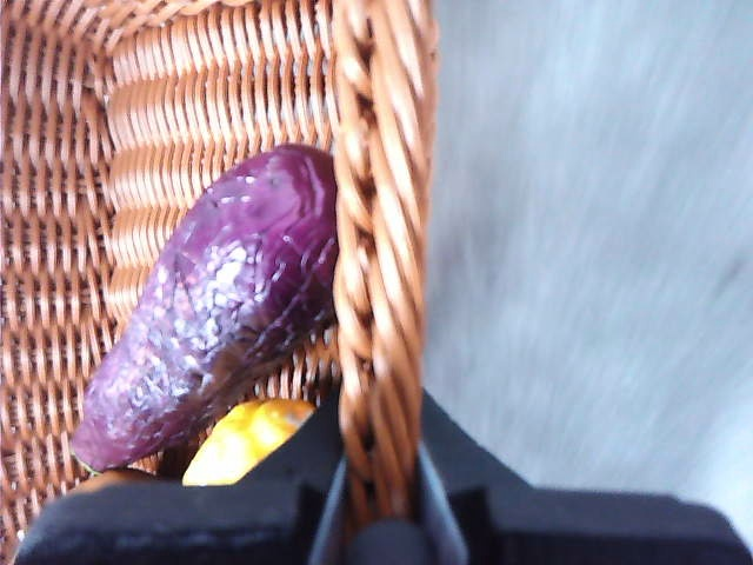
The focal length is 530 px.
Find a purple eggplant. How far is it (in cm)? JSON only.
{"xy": [239, 287], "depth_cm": 13.0}
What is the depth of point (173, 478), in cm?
20.3
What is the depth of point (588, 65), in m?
0.20
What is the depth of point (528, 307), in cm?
20.8
